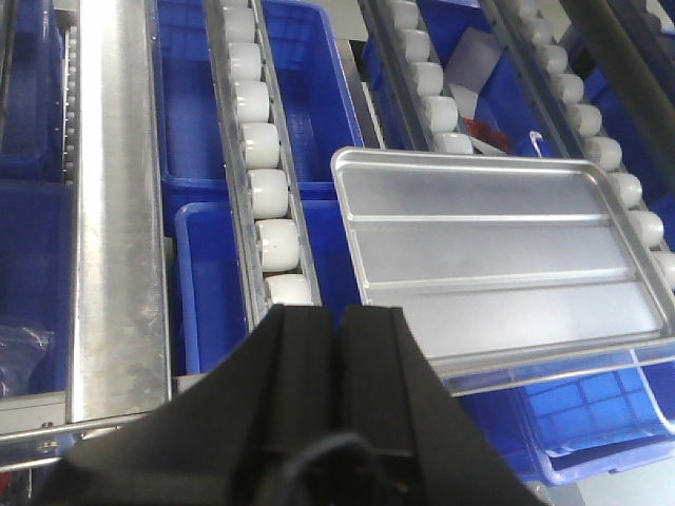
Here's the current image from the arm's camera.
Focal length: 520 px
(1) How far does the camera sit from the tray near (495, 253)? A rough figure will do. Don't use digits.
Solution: thirty-four centimetres
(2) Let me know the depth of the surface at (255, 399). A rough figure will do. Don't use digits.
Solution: eight centimetres
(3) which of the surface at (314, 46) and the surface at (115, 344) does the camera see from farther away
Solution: the surface at (314, 46)
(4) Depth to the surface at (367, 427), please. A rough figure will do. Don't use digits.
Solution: eight centimetres
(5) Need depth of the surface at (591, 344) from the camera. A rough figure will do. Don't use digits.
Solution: thirty-two centimetres
